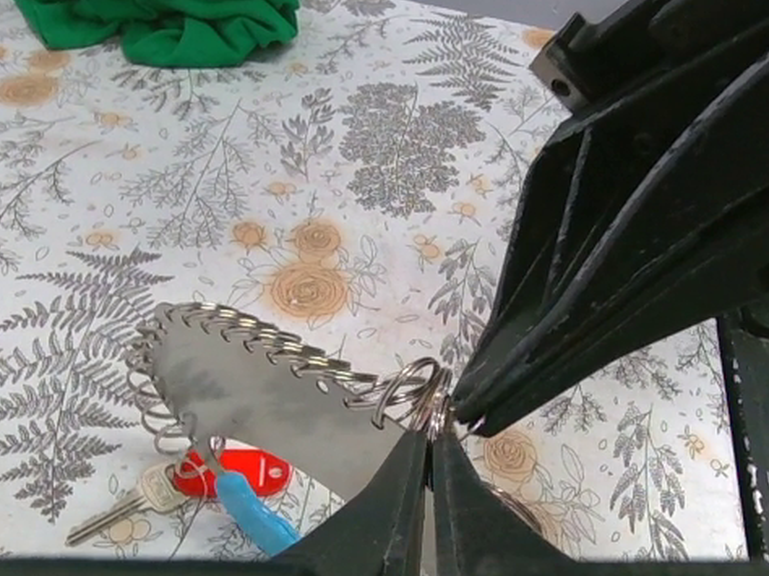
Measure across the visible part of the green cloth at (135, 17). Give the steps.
Actual span ≈ 19.8 cm
Edges: (25, 17), (294, 17)
Span in pixels = 294 - 25 = 269 px
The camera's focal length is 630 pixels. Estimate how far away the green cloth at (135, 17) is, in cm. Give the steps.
Depth = focal length × actual span / span in pixels = 630 × 19.8 / 269 = 46.4 cm
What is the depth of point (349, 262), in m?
0.363
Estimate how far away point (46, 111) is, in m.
0.411
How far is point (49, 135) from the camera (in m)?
0.396
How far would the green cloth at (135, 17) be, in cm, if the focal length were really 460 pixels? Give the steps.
Depth = focal length × actual span / span in pixels = 460 × 19.8 / 269 = 33.9 cm
